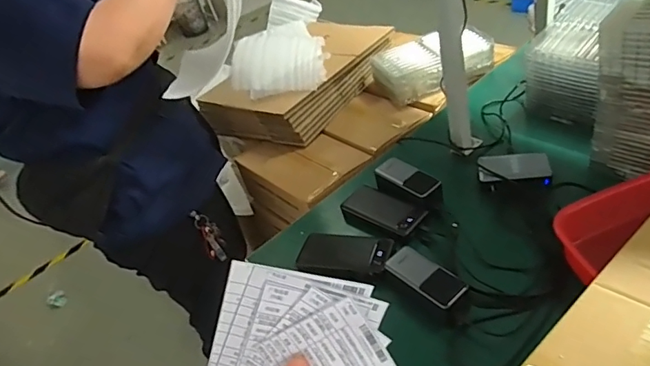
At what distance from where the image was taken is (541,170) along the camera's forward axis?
82.4cm

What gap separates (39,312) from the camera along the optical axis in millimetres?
2234

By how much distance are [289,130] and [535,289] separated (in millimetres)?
683

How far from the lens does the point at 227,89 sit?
125.2cm

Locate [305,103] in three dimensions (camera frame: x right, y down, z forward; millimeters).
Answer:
(-37, -190, 1174)

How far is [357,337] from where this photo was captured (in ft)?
0.890

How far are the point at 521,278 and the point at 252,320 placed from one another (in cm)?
53.5

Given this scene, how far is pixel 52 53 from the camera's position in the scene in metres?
0.862

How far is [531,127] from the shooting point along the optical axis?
1.004m

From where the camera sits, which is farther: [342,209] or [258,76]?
[258,76]

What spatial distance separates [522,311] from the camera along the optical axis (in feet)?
2.103

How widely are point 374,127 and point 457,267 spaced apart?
56.7cm

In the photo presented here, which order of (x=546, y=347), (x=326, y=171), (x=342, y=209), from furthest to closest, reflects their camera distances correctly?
(x=326, y=171)
(x=342, y=209)
(x=546, y=347)

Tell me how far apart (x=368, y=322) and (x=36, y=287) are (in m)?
2.489

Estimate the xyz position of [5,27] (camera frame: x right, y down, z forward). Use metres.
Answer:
(-0.472, -0.233, 0.833)

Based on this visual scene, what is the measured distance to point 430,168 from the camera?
37.46 inches

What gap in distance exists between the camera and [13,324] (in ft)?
7.272

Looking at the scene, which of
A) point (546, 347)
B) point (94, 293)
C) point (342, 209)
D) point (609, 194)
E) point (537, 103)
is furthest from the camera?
point (94, 293)

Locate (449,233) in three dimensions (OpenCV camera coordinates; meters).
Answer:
(0.215, 0.087, 0.787)

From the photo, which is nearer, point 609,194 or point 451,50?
point 609,194

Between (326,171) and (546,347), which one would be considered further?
(326,171)

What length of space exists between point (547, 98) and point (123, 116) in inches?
33.34

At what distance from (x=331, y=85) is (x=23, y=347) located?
1788 millimetres
